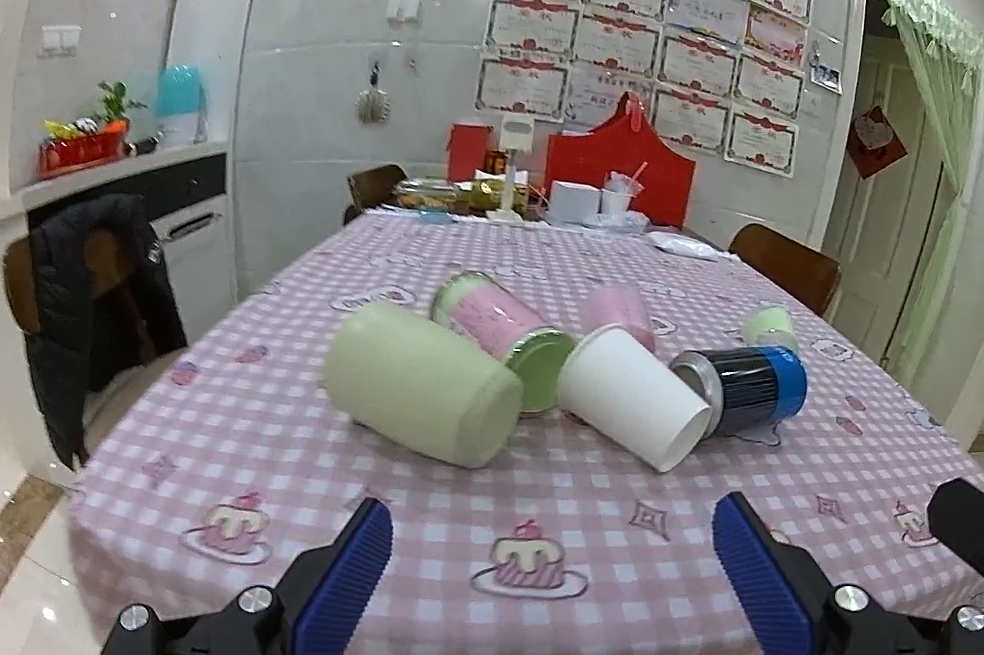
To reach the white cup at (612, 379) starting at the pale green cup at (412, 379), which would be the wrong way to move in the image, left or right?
Left
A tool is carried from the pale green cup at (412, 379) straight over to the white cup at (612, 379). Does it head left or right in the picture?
Right
